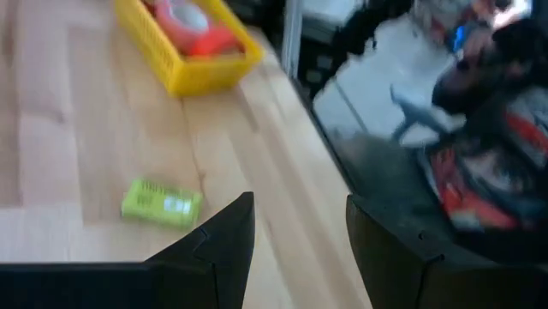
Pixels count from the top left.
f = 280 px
[request] Does the red tape roll at (185,15) appear on the right-hand side relative to the gripper?
A. No
B. Yes
[reply] A. No
[request] In this camera frame, is the red tape roll at (185,15) above or below where the gripper is pointing, i.e. should it move up or down?
A. up
B. down
[reply] A. up
[request] How far to go forward till I'm level with the red tape roll at (185,15)?
A. 14.1 cm
B. 22.0 cm
C. 5.8 cm
D. 9.1 cm
[reply] B. 22.0 cm
